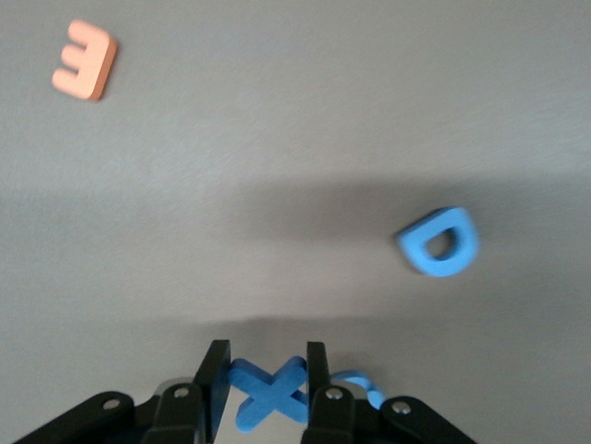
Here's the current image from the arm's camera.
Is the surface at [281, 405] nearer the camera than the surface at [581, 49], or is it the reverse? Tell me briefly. The surface at [281, 405] is the nearer one.
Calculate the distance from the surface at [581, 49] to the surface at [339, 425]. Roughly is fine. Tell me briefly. I get 8 in.
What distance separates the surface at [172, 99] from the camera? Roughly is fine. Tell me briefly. Roughly 8 in.
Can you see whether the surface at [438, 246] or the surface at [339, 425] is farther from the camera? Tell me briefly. The surface at [438, 246] sits farther back.
